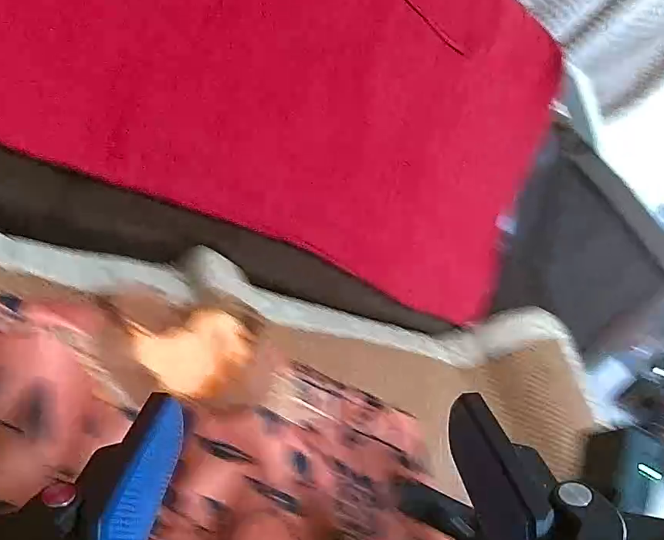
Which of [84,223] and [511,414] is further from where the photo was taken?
[511,414]

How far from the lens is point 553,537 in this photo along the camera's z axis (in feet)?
0.224

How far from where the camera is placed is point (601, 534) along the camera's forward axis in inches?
2.40

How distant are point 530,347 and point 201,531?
2.079ft

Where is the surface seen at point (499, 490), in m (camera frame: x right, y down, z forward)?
(0.034, 0.043, 0.083)

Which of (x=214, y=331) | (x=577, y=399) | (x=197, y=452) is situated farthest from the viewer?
(x=577, y=399)

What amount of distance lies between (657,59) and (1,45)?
1.637 m

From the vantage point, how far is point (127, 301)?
351 millimetres

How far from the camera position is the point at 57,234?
0.395 metres

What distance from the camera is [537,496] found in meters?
0.074

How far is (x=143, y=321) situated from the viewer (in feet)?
1.119

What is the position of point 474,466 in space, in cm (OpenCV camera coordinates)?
(3.2, 4.3, 9.5)

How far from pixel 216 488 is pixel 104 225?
0.951 feet

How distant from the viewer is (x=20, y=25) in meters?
0.293

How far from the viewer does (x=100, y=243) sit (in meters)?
0.425

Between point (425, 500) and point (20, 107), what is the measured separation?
1.357 ft

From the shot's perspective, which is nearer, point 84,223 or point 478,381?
point 84,223
